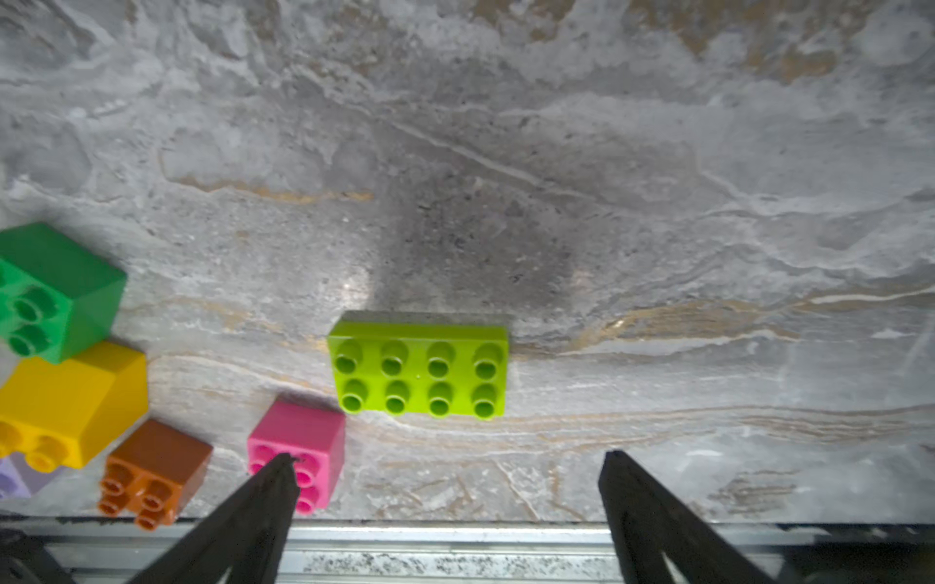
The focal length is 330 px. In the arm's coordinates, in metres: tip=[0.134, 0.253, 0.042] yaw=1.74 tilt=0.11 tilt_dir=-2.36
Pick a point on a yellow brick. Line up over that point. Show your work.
Yellow brick: pixel (73, 404)
Where the gripper would land: (460, 403)
Gap right in the image ≈ -0.140 m
Gap up in the image ≈ 0.000 m
Image right, in the arm's axes = (cos(yaw), sin(yaw)) = (cos(1.74), sin(1.74)) = (-0.168, 0.986)
Image up, in the arm's axes = (-sin(yaw), cos(yaw)) = (-0.986, -0.168)
Move = gap right · image right + gap up · image up = -0.140 · (-0.168, 0.986) + 0.000 · (-0.986, -0.168) = (0.024, -0.138) m
Target = tip + move = (0.134, 0.253) + (0.024, -0.138) = (0.158, 0.115) m
Distance to move = √(0.024² + (-0.138)²) = 0.140 m
Lined up before the move (within 0.02 m)? 0.140 ≥ 0.02, so no
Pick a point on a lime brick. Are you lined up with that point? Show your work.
Lime brick: pixel (404, 368)
Where the gripper would land: (460, 403)
Gap right in the image ≈ -0.019 m
Gap up in the image ≈ 0.016 m
Image right, in the arm's axes = (cos(yaw), sin(yaw)) = (cos(1.74), sin(1.74)) = (-0.168, 0.986)
Image up, in the arm's axes = (-sin(yaw), cos(yaw)) = (-0.986, -0.168)
Move = gap right · image right + gap up · image up = -0.019 · (-0.168, 0.986) + 0.016 · (-0.986, -0.168) = (-0.013, -0.021) m
Target = tip + move = (0.134, 0.253) + (-0.013, -0.021) = (0.121, 0.232) m
Distance to move = √((-0.013)² + (-0.021)²) = 0.025 m
Lined up (within 0.02 m)? 0.025 ≥ 0.02, so no
